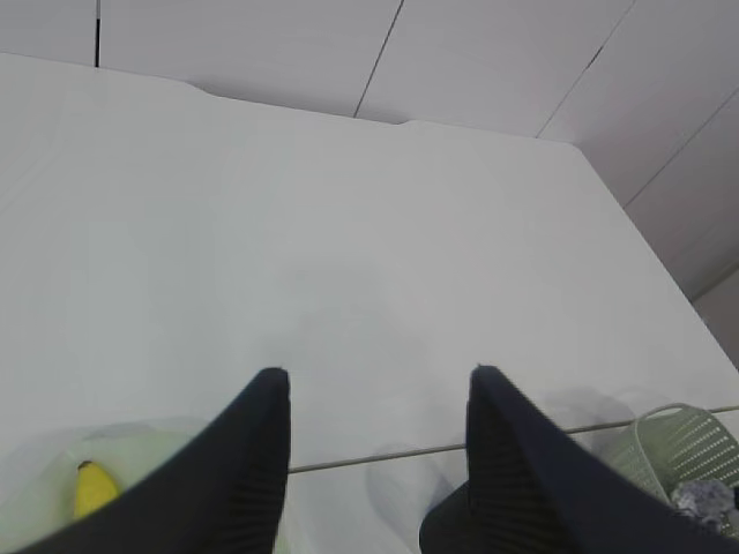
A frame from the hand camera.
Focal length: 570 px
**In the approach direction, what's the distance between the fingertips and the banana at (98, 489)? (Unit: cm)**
Something like 22.9 cm.

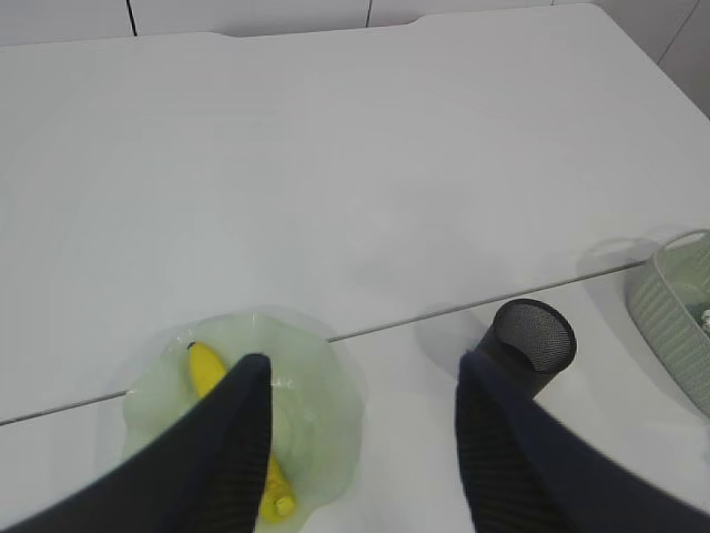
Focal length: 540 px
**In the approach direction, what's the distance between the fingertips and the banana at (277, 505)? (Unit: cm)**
Something like 25.4 cm.

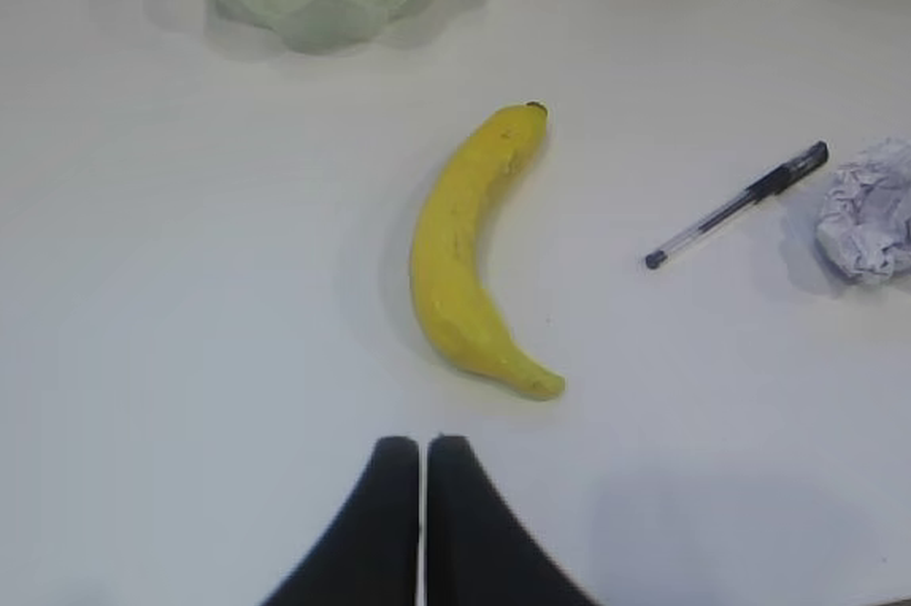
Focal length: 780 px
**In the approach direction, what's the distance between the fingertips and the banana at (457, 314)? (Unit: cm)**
Something like 24.0 cm.

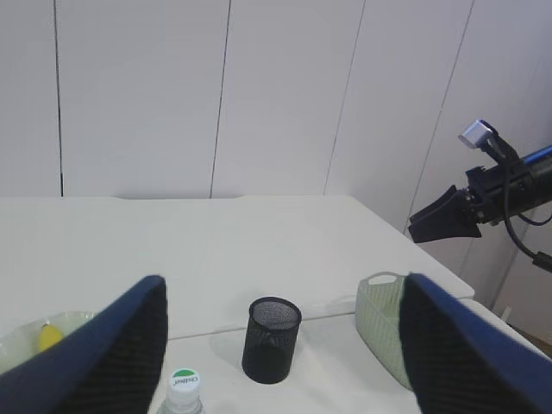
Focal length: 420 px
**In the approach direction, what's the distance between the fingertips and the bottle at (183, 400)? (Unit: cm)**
Something like 21.1 cm.

